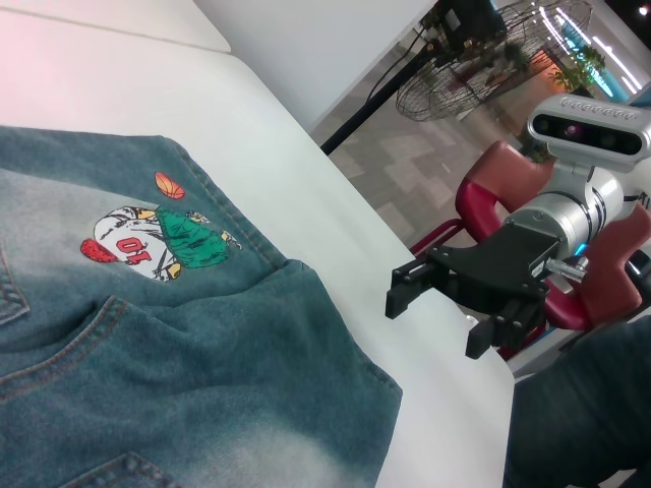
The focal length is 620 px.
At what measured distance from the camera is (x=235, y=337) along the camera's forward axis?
0.37 metres

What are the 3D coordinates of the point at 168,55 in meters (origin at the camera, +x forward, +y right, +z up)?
(0.682, -0.164, 0.209)

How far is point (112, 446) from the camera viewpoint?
279mm

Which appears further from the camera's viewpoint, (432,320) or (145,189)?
(432,320)

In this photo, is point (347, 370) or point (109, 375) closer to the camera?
point (109, 375)

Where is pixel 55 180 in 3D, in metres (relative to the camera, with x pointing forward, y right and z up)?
(0.374, -0.158, 0.040)

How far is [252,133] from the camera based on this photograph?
0.71 m

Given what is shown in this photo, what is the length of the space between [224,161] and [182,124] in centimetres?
5.2

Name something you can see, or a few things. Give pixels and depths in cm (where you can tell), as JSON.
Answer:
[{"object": "floor fan", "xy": [478, 81]}, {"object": "red chair", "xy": [498, 193], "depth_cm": 150.5}, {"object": "shorts", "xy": [203, 356], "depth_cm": 34.1}]

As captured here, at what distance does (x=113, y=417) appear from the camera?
28.7 cm

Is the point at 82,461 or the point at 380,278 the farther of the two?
the point at 380,278

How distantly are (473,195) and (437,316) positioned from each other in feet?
2.71

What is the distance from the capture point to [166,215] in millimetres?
417

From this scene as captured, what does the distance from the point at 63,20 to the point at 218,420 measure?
413 millimetres

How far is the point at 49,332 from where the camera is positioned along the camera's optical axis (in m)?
0.29

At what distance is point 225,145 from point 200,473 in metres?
0.40

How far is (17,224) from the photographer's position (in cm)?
32.5

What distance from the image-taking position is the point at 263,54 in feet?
3.00
